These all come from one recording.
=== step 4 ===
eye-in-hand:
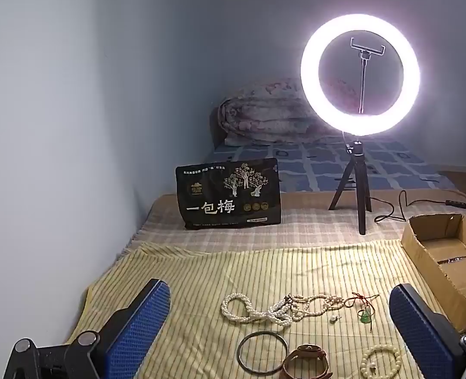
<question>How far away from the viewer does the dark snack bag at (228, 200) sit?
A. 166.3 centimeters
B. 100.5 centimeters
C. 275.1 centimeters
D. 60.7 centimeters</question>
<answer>D</answer>
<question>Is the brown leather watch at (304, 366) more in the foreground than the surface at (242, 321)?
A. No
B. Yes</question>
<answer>B</answer>
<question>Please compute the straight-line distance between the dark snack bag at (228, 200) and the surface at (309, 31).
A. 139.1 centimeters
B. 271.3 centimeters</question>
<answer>A</answer>
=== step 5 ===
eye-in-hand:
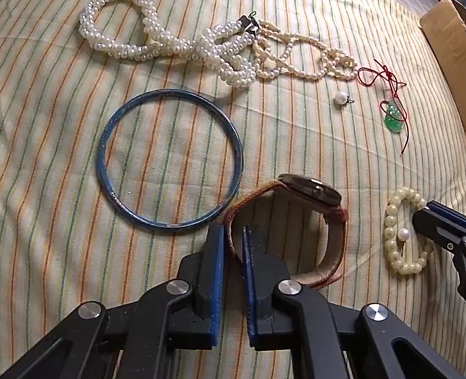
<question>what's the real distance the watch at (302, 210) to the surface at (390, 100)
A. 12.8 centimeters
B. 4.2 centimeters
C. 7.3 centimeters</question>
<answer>A</answer>
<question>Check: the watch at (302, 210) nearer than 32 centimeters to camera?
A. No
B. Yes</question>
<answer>B</answer>
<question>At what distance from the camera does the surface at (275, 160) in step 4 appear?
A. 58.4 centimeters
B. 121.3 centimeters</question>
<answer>A</answer>
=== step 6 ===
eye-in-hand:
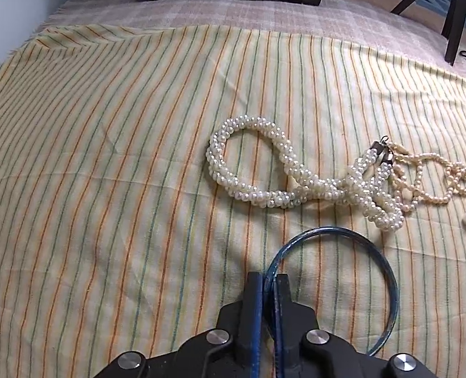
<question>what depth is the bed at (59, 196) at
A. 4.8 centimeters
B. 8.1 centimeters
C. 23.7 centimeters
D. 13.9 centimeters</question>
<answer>D</answer>
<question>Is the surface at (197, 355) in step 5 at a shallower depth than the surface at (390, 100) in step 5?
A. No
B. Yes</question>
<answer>B</answer>
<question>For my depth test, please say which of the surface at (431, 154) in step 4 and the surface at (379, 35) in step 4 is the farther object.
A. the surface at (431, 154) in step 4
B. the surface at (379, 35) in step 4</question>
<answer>A</answer>
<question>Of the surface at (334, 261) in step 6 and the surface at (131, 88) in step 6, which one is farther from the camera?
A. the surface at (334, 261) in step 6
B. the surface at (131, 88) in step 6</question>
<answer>B</answer>
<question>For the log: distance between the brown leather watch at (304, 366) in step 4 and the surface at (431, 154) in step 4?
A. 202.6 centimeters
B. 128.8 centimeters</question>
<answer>A</answer>
